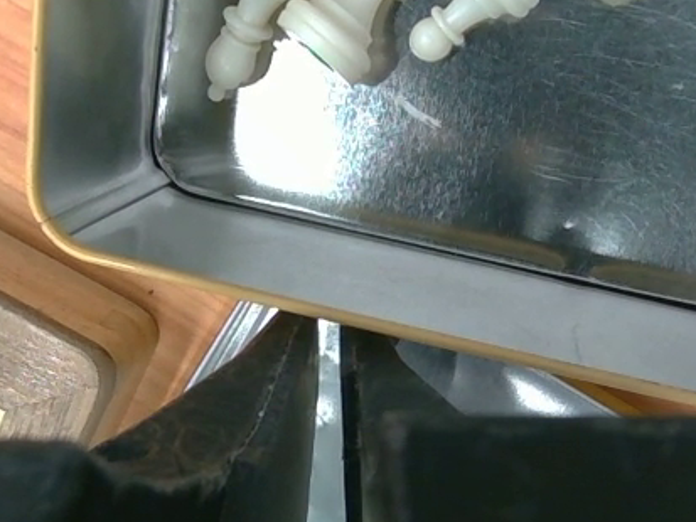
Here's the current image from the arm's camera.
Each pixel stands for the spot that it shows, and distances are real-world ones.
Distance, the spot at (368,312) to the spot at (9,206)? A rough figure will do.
96 millimetres

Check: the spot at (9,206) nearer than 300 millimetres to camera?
yes

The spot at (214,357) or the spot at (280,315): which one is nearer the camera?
the spot at (280,315)

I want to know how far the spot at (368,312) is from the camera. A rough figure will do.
127 millimetres

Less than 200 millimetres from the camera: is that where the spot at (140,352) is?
yes

